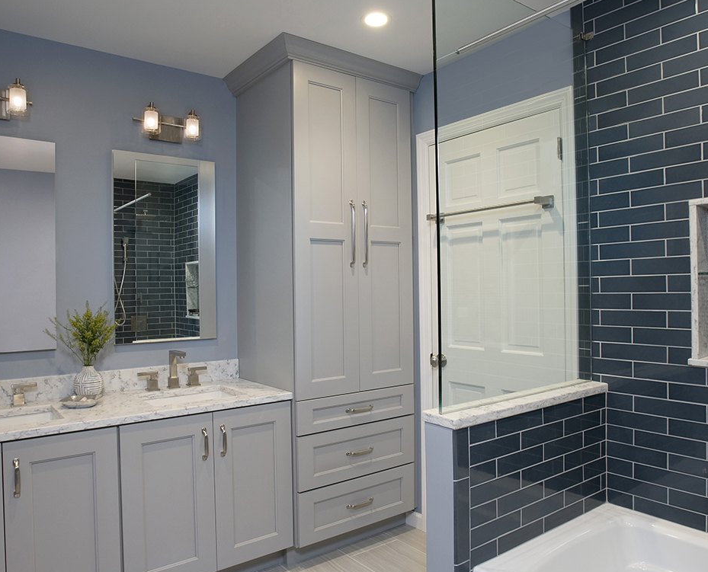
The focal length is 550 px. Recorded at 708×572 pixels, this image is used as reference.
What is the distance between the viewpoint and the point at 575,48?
2516 mm

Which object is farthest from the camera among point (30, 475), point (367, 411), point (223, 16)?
point (367, 411)

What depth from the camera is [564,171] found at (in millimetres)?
2372

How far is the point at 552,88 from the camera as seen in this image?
2.35m

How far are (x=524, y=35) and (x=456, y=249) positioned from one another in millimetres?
911

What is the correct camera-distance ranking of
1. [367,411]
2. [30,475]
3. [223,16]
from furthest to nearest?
[367,411]
[223,16]
[30,475]

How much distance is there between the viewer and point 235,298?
3.32 metres

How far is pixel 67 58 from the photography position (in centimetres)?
273

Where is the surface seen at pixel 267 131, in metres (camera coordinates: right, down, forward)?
(-0.48, -0.85, 3.04)

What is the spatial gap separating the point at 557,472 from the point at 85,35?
2894 mm

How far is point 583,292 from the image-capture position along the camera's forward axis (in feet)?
8.20

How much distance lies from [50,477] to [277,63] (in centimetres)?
223

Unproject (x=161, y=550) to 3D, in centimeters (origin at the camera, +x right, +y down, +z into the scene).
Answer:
(-86, 117, 239)

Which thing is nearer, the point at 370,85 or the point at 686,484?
the point at 686,484

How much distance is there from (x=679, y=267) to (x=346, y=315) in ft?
5.04

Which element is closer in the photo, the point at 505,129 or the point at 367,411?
the point at 505,129

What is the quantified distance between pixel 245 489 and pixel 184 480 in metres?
0.33

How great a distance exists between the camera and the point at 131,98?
116 inches

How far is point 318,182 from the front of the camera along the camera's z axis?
293 cm

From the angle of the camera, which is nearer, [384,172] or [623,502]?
[623,502]

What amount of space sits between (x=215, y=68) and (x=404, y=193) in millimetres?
1312

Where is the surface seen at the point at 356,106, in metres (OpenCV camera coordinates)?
(0.01, -1.00, 3.10)

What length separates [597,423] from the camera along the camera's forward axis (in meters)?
2.41
